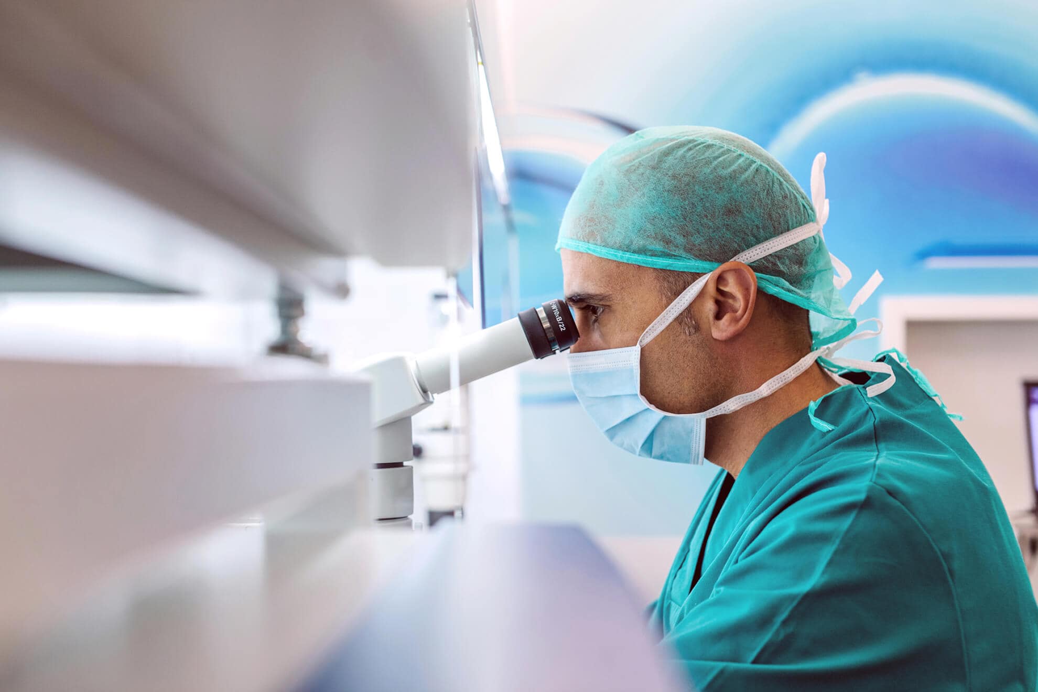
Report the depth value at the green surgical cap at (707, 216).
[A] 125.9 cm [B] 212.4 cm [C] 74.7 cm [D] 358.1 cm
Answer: C
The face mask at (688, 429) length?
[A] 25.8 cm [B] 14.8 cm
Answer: A
